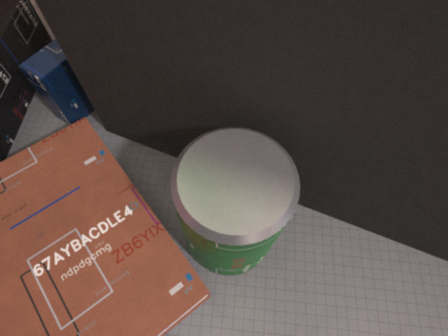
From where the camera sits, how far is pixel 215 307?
0.798ft

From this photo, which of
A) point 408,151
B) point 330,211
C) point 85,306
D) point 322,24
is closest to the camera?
point 322,24

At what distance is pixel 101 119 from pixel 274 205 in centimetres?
20.7

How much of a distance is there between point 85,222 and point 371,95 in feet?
0.696

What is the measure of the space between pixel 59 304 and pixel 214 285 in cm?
11.2

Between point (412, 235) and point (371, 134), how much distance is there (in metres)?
0.127

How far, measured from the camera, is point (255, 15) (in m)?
0.141

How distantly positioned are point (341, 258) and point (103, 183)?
20.8cm

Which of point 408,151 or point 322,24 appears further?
point 408,151

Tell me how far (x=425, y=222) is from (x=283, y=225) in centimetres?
13.3

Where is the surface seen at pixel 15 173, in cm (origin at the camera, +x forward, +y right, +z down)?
(25.5, -17.1, 0.4)

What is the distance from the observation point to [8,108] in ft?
0.973

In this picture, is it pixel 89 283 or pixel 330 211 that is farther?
pixel 330 211

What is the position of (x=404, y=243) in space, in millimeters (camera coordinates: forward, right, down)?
(268, 157, 66)

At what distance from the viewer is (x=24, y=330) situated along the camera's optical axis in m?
0.203

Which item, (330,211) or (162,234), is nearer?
(162,234)

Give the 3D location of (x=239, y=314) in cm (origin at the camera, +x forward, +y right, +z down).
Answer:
(24.1, 1.2, 11.4)

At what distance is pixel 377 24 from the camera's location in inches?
4.82

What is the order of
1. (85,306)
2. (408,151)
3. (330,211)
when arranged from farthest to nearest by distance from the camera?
(330,211) → (85,306) → (408,151)

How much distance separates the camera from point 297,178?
177mm

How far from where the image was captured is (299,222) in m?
0.277

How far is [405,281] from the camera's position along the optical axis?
0.256 meters

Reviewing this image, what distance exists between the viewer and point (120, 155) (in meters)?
0.304
